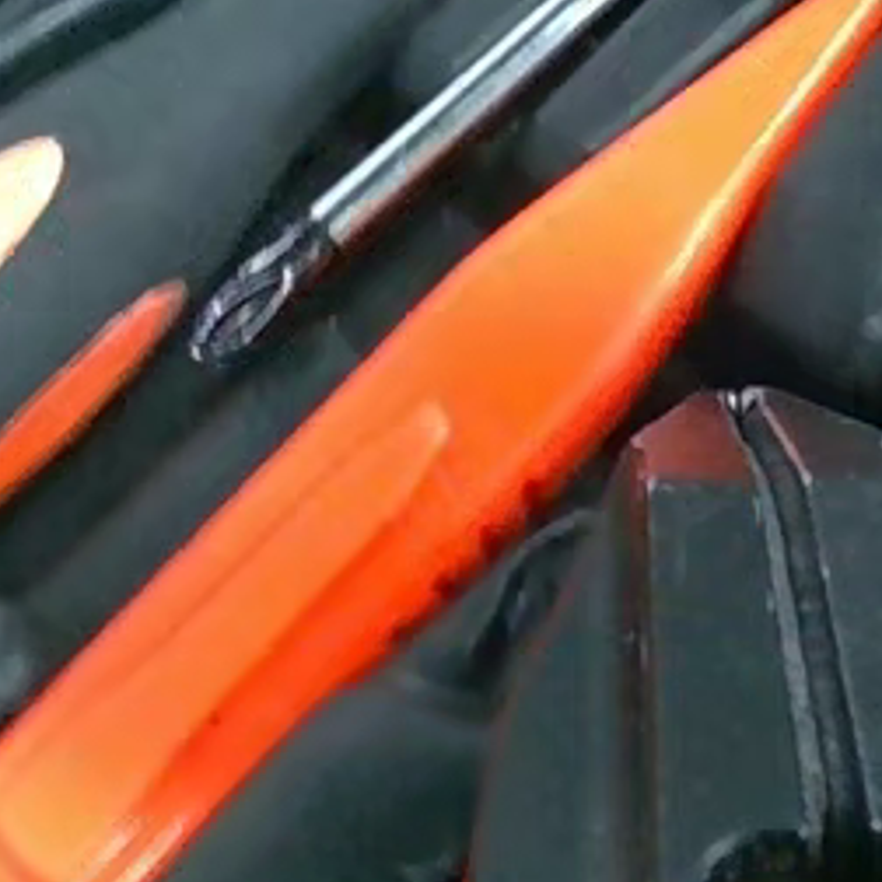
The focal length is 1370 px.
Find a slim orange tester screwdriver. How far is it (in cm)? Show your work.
Pixel: (509, 376)
Edge pixels: (409, 319), (570, 475)
Span in pixels = √((570 - 409)² + (475 - 319)²) = 224 px
Real span ≈ 1.7 cm
Depth = focal length · real span / span in pixels = 1370 · 1.7 / 224 = 10.4 cm
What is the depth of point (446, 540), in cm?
9.7
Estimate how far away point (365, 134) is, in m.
0.119
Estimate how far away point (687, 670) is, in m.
0.062
